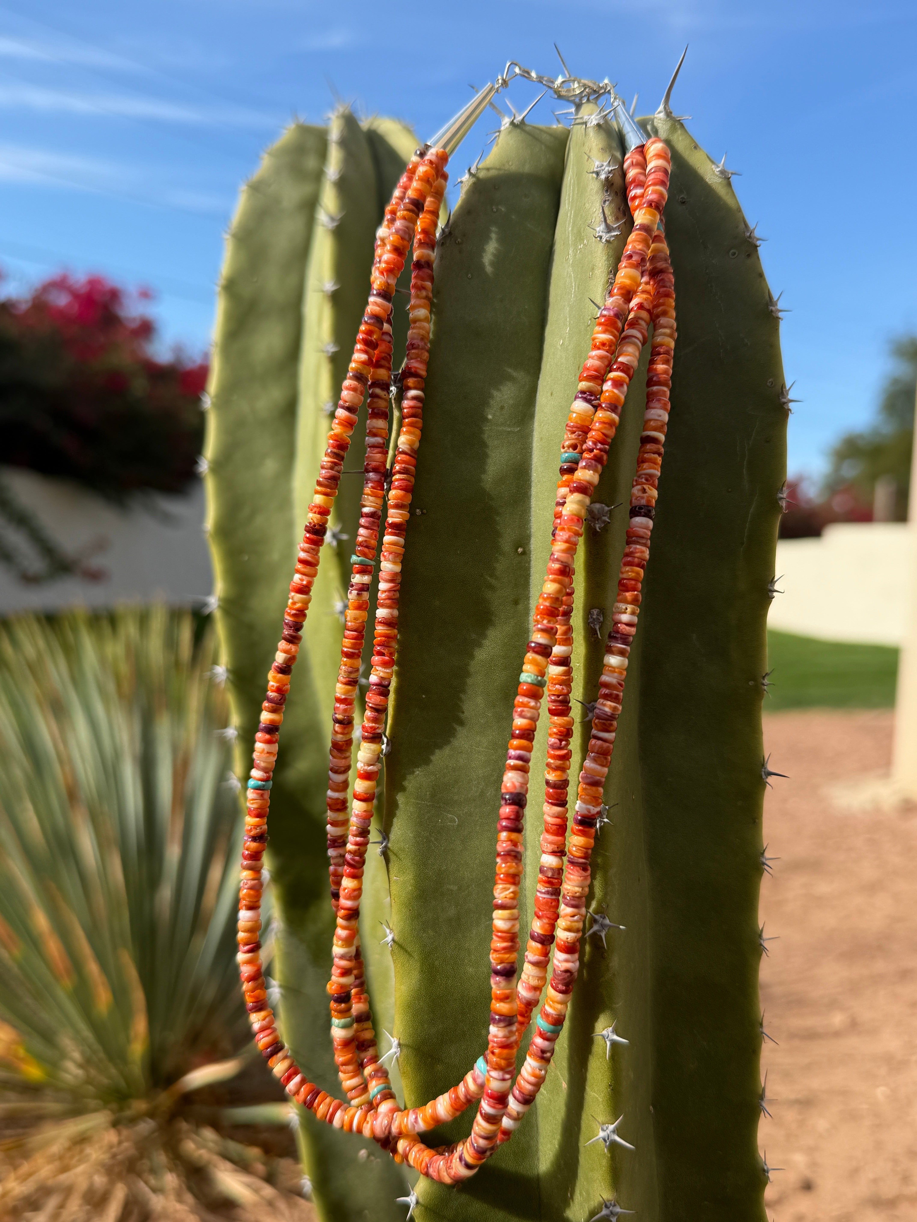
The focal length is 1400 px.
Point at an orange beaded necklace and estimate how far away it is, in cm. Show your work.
Pixel: (538, 672)
Edge pixels: (401, 1160), (530, 73)
Size in the image = sqrt((530 - 401)^2 + (1160 - 73)^2) = 1095 px
Real size: about 26.0 cm
Depth = focal length * real size / size in the image = 1400 * 26.0 / 1095 = 33.2 cm
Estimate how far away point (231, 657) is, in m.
0.436
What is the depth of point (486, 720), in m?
0.349
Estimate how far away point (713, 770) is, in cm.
35.8
